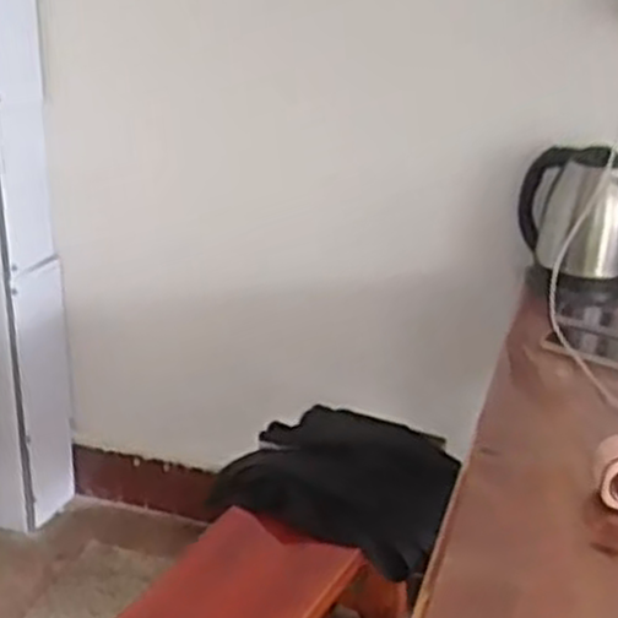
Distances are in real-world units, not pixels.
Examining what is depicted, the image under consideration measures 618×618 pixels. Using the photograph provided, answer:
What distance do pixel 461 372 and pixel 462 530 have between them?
84.6cm

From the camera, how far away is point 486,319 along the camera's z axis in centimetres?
180.6

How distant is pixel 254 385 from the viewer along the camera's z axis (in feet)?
7.096

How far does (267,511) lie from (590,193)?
73.3 centimetres

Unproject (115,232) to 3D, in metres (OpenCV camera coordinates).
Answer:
(-0.424, -0.167, 2.171)

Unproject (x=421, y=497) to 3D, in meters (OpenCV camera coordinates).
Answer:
(0.201, 0.338, 1.747)

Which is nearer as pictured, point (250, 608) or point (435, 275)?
point (250, 608)

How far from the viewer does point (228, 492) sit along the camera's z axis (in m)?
1.675

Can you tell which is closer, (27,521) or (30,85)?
(30,85)

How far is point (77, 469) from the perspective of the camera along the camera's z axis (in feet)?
7.883

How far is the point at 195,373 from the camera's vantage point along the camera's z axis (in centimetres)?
222.6

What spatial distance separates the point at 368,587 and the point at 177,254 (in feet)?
2.691

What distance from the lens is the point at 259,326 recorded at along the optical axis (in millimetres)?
2124

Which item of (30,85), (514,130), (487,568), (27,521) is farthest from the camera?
(27,521)

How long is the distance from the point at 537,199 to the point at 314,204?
46.4 cm

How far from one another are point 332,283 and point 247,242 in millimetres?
215

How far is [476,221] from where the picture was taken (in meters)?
1.799

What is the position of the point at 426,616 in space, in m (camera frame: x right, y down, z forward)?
(0.109, 0.285, 0.895)

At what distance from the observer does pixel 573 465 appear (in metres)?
1.215

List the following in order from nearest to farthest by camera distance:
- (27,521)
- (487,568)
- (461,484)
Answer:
1. (487,568)
2. (461,484)
3. (27,521)

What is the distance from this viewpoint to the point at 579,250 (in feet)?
5.389

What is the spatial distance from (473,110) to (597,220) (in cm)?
30.4

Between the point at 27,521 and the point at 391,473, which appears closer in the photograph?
the point at 391,473
